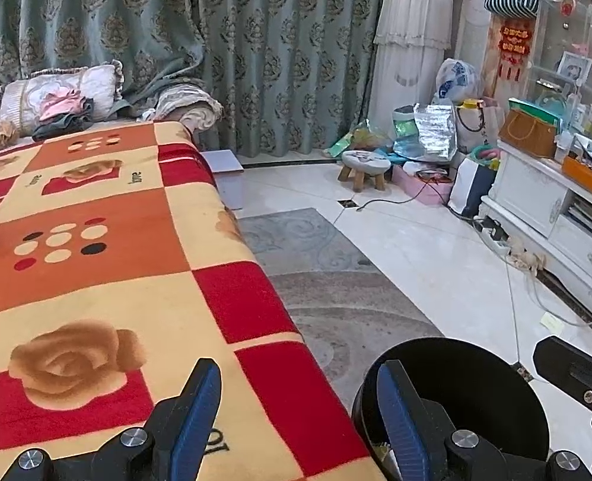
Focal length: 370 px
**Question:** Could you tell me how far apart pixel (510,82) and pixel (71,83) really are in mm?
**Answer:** 2240

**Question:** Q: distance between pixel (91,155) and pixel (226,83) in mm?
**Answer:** 1378

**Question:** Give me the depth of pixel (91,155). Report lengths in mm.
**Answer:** 749

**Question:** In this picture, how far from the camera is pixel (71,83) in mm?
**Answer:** 1292

